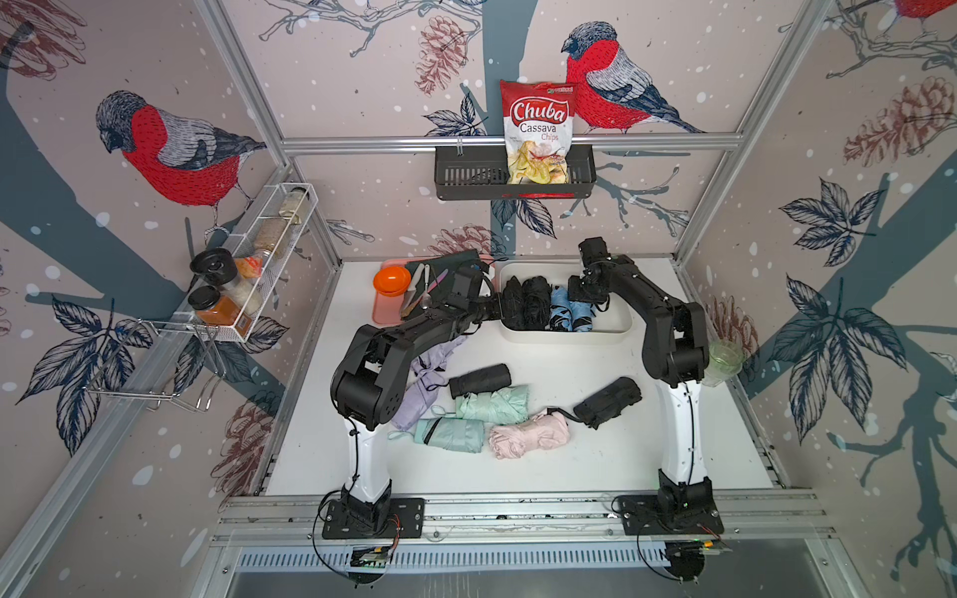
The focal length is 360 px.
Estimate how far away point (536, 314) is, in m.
1.004
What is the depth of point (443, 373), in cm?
95.5
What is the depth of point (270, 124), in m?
0.888
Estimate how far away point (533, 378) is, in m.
0.941
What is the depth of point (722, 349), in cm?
90.0
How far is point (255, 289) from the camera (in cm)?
69.4
